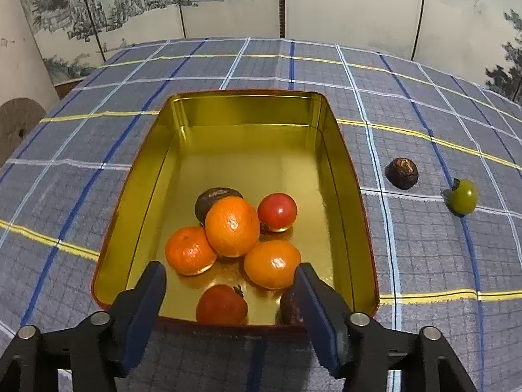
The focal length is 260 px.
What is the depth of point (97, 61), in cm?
120.5
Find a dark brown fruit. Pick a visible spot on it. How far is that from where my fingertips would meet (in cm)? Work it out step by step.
Where the fingertips would meet: at (227, 266), depth: about 13.1 cm
Dark brown fruit: at (207, 196), depth: about 21.5 cm
Ahead = object depth - fingertip depth = 21.5 - 13.1 = 8.4 cm
Right of the fingertips: about -1.7 cm
Down from the fingertips: about -3.5 cm
Straight-line distance = sqrt(ahead^2 + right^2 + down^2) = sqrt(8.4^2 + (-1.7)^2 + (-3.5)^2) = 9.3 cm
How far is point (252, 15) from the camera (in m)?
0.796
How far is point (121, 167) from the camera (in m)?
0.286
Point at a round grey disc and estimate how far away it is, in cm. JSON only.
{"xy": [16, 117], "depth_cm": 111.7}
